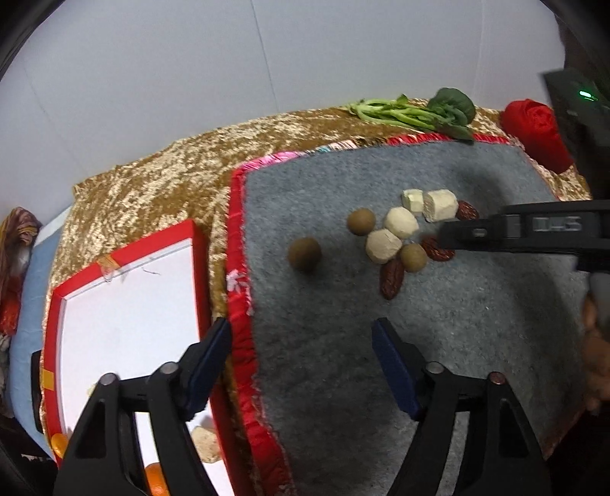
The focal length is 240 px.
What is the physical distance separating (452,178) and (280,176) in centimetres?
18.3

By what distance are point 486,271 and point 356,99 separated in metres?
0.306

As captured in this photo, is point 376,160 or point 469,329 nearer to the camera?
point 469,329

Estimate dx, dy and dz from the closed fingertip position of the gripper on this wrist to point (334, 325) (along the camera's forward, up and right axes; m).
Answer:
(0.020, -0.009, 0.021)

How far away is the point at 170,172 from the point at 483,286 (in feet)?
1.202

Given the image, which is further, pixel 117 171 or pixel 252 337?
pixel 117 171

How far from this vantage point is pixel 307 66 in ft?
0.816

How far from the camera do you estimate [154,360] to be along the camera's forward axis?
0.150m

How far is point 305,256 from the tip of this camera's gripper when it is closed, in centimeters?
4.7

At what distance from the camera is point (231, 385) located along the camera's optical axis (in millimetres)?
132

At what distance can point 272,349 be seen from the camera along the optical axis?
0.465 ft

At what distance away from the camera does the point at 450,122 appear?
213 millimetres

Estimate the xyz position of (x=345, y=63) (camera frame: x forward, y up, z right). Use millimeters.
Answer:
(248, 280, 61)

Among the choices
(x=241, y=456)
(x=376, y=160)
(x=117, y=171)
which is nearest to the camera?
(x=241, y=456)

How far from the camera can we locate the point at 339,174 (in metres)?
0.215

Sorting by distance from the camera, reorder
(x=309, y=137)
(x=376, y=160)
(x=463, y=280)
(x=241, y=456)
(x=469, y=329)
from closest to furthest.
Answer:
(x=241, y=456)
(x=469, y=329)
(x=463, y=280)
(x=376, y=160)
(x=309, y=137)

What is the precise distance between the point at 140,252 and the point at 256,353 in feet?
0.506

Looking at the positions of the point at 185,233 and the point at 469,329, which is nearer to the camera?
the point at 469,329

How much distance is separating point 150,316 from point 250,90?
0.311m

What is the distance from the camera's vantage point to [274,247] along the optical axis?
18.2cm

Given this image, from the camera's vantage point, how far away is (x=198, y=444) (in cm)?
10.1

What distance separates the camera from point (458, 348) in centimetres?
12.8

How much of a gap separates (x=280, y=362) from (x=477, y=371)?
0.135 m

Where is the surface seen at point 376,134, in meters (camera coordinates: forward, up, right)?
(0.250, 0.152, 0.091)

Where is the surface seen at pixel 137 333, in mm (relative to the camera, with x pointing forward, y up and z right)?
(163, -67, -147)

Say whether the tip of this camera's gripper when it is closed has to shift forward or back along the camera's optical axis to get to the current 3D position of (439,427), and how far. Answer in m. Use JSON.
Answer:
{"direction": "back", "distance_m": 0.086}

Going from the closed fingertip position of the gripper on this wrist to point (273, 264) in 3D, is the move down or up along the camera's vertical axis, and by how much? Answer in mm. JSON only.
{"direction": "up", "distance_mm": 30}
